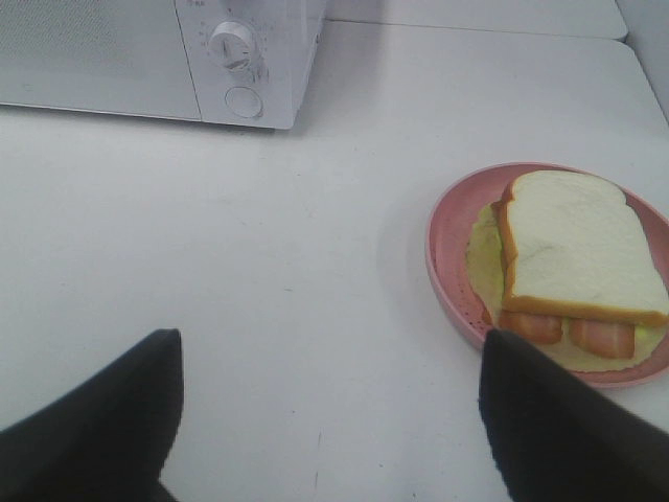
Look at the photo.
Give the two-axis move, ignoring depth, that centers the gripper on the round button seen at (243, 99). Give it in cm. 7.9 centimeters to the left and 1.1 centimeters up should do it.
